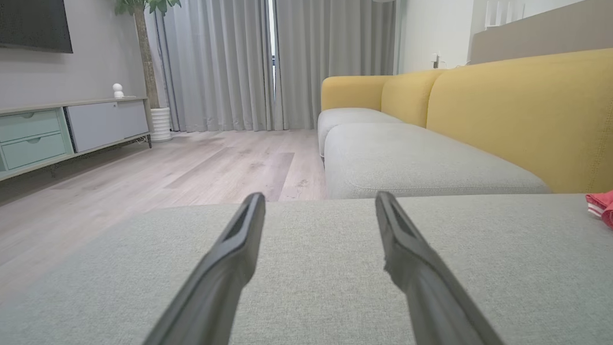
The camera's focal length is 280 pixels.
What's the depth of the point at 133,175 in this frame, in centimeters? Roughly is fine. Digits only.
199
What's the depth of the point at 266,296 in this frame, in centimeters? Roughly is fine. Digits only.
28
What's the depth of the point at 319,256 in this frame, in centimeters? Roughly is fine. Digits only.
33
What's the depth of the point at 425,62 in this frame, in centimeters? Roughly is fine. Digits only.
249
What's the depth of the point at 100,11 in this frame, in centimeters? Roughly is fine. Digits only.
266
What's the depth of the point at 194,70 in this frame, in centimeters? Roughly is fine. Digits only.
370
